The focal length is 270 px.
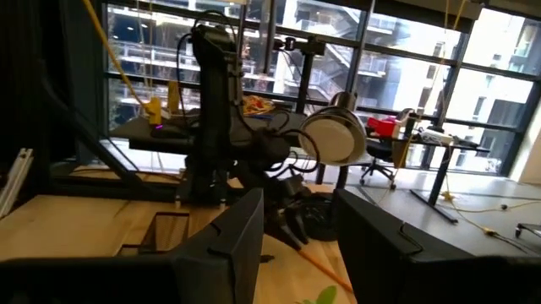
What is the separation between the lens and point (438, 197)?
10.862ft

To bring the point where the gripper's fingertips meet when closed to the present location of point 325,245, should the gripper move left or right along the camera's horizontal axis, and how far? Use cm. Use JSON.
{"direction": "right", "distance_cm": 9.6}

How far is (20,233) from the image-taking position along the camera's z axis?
0.484 metres

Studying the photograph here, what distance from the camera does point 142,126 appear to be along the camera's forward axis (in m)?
1.039

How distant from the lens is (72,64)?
2243 mm

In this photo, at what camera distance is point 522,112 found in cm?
406.7

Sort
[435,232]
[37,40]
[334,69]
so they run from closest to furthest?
[37,40] < [435,232] < [334,69]

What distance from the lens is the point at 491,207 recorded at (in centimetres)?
322.7

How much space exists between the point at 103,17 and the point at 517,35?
5.320 metres

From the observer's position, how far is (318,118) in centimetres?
48.2

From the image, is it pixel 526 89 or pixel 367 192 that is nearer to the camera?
pixel 367 192

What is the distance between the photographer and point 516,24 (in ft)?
12.076

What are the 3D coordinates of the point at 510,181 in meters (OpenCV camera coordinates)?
(3.707, 0.459, 4.262)

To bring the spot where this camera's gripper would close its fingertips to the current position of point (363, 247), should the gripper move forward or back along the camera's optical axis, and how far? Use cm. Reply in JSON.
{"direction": "back", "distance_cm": 3.3}

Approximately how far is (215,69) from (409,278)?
0.573 meters

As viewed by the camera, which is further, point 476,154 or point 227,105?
point 476,154

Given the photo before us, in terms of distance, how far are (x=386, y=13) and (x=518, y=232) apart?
9.357ft

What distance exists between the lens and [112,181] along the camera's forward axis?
0.682 metres

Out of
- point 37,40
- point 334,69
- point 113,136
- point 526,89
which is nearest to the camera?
point 37,40

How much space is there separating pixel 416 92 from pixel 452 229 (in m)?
2.005

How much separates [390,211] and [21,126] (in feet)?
9.467

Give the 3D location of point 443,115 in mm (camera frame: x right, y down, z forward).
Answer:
(2430, -536, 3937)

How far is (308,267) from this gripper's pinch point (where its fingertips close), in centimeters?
45.6

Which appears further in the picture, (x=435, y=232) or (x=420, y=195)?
(x=420, y=195)

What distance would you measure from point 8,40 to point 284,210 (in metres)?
0.622

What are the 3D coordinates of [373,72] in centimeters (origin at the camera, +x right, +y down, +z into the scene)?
(131.2, -108.1, 367.4)

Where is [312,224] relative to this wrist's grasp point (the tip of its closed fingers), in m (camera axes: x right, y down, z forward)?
(0.072, 0.146, 0.514)
